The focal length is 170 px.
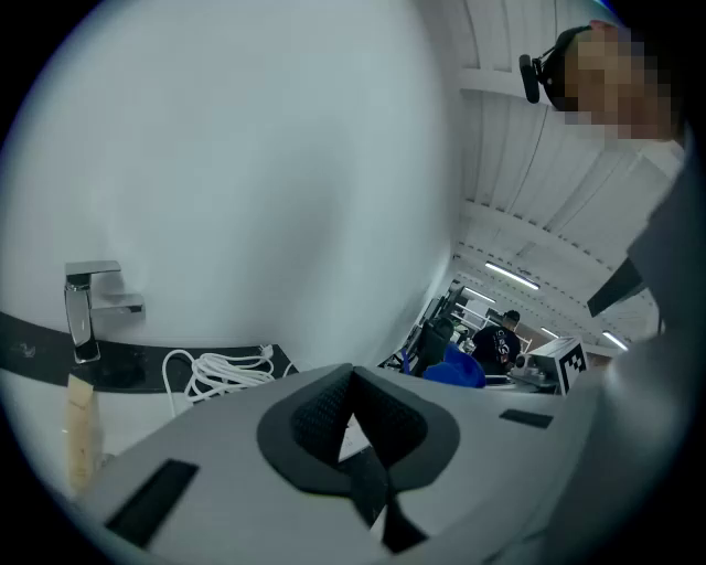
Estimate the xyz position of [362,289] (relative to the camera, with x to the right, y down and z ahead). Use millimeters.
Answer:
(58, 42, 1191)

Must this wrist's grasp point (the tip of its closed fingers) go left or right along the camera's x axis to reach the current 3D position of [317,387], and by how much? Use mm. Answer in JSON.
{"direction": "left", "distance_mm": 27}

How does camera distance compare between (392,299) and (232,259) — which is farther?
(392,299)

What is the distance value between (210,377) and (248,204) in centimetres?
51.8

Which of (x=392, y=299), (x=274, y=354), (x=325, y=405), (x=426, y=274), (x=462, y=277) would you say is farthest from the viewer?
(x=462, y=277)

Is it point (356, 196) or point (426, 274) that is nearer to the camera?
point (356, 196)

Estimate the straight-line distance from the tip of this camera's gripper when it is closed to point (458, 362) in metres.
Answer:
0.139

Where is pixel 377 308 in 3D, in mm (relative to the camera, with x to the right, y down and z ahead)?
(233, 244, 1627)

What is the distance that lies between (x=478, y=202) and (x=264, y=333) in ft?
13.039

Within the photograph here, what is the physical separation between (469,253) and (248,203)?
5804 millimetres

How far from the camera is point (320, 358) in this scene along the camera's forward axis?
1160 mm

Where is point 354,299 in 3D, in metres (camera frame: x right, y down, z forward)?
(0.003, 0.112, 1.166)

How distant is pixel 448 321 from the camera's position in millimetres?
2087

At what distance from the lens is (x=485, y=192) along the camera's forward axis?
232.2 cm

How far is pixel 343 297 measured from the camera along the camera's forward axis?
3.409 ft

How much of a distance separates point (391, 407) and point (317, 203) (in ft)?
2.186

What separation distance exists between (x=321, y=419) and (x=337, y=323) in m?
1.080

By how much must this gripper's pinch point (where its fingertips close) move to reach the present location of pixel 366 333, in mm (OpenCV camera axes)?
(125, 481, 1619)

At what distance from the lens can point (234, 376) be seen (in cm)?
38.6

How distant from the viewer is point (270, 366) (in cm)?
57.2

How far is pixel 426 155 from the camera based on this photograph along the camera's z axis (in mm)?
1039

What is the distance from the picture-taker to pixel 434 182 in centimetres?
136.5

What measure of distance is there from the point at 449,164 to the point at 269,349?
92.06 inches

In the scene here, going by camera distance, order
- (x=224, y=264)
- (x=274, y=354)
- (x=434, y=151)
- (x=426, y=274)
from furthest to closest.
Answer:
(x=426, y=274) > (x=434, y=151) > (x=274, y=354) > (x=224, y=264)

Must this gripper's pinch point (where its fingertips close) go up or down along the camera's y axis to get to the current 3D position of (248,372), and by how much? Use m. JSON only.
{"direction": "down", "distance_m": 0.230}

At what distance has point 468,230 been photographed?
3683mm
